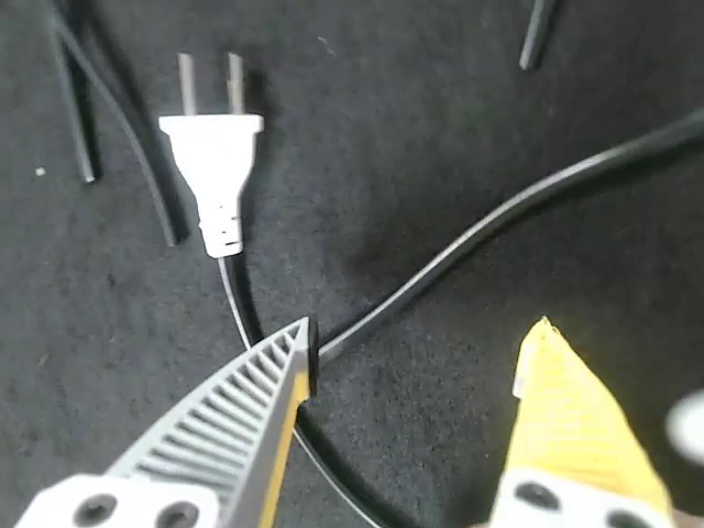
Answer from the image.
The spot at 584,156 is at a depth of 127 millimetres.
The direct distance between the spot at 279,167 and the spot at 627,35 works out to 92 millimetres.
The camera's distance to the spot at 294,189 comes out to 140 millimetres.
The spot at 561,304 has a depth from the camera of 134 millimetres.
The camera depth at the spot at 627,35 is 120 millimetres.
